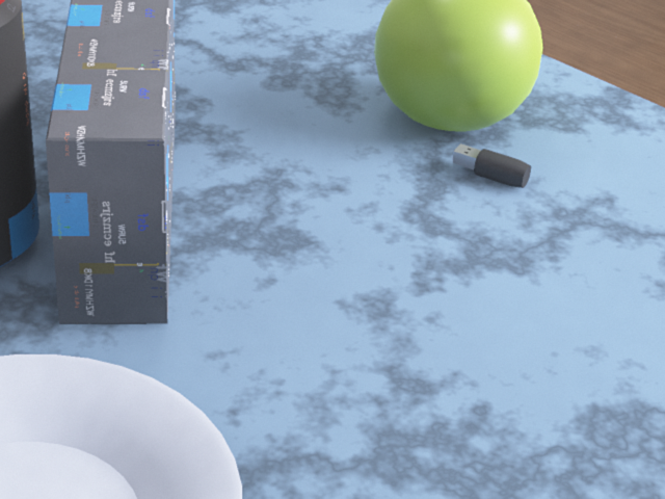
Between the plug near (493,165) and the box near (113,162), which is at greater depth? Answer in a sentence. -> The plug is more distant.
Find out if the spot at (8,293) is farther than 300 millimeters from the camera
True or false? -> true
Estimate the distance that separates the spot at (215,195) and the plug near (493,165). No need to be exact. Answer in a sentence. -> I get 129 millimeters.
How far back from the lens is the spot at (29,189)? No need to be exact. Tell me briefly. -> 577 millimeters or so.
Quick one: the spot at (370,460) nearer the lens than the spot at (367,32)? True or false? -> true
